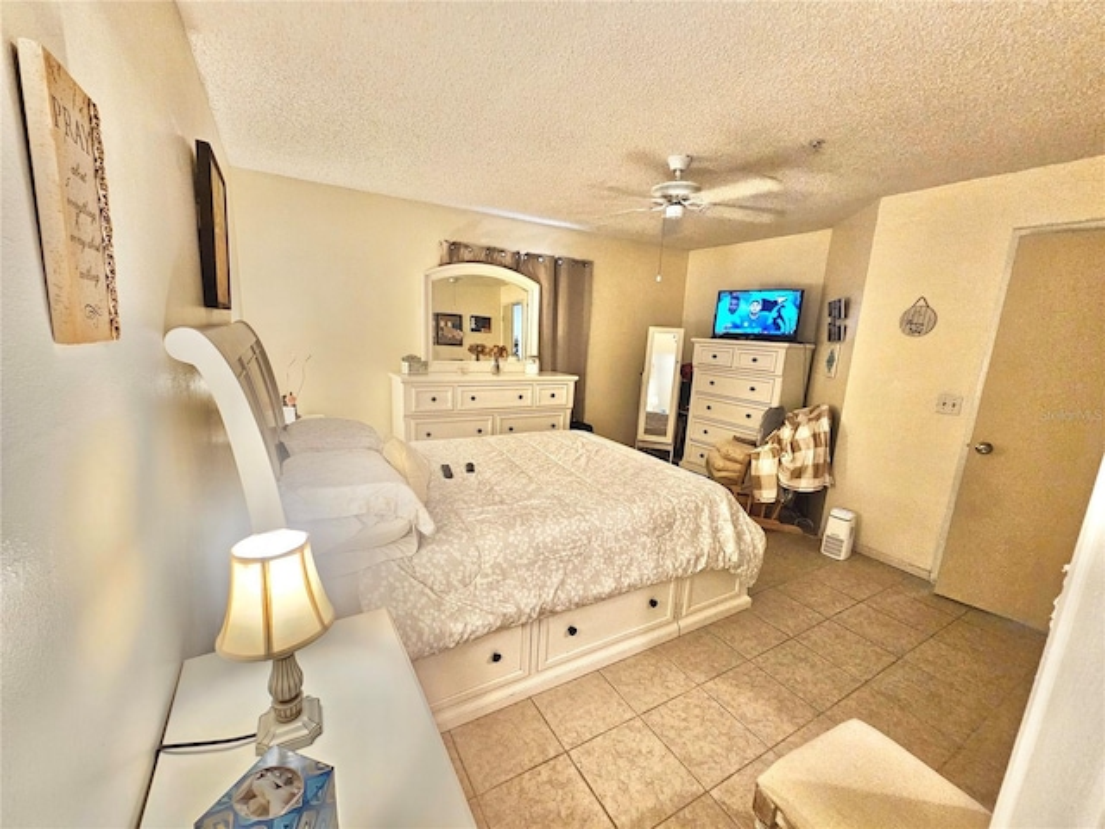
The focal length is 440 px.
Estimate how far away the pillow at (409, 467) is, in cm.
178.4
